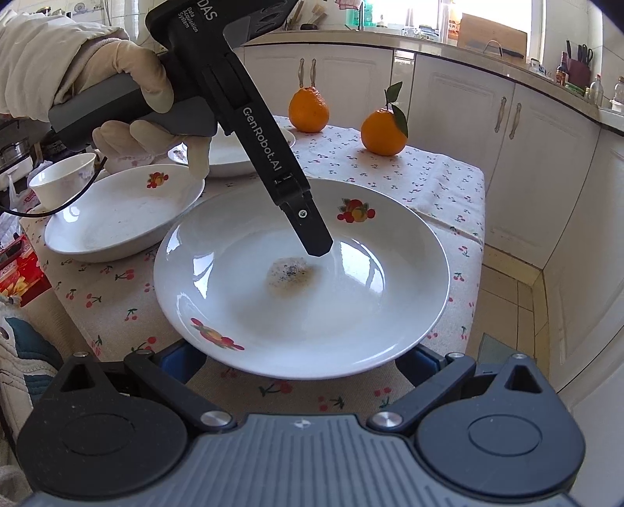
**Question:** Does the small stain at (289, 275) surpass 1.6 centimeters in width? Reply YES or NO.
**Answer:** YES

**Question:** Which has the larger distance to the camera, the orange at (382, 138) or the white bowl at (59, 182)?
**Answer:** The orange

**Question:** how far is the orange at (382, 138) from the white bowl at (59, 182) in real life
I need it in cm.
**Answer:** 47.8 centimeters

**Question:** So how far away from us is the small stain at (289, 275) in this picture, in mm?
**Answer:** 169 millimeters

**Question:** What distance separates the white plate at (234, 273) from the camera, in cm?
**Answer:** 17.0 centimeters

